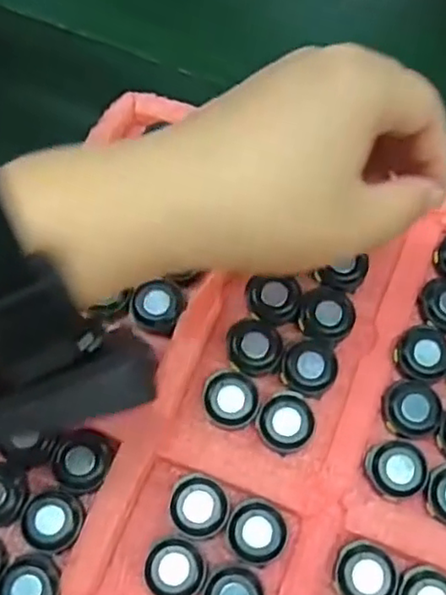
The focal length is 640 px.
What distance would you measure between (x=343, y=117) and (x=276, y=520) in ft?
0.62

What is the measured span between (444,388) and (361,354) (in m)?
0.05

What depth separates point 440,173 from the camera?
25.1 cm

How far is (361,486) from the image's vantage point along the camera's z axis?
0.31 m

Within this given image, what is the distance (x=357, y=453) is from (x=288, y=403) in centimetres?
4.4

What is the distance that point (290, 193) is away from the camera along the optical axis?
0.688 ft

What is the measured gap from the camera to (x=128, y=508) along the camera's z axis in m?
0.31

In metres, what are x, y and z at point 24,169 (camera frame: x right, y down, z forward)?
(-0.059, -0.038, 0.195)

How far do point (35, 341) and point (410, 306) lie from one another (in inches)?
8.52

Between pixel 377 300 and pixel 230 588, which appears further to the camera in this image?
pixel 377 300

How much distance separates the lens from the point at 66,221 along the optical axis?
0.611 feet

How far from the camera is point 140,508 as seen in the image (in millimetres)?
313

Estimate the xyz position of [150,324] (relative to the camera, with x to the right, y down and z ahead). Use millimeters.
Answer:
(-39, 15, 349)

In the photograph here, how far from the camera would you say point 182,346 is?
336mm

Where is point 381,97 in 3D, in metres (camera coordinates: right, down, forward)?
(0.052, -0.065, 0.211)

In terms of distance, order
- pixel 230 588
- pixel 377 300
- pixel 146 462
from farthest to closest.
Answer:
pixel 377 300 → pixel 146 462 → pixel 230 588

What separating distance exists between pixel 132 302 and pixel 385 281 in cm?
14.2

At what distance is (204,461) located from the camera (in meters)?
0.31

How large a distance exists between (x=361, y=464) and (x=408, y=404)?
0.04 metres

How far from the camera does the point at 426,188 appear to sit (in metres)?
0.24

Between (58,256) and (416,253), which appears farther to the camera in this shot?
(416,253)

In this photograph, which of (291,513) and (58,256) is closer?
(58,256)

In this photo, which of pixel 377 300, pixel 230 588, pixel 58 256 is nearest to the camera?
pixel 58 256
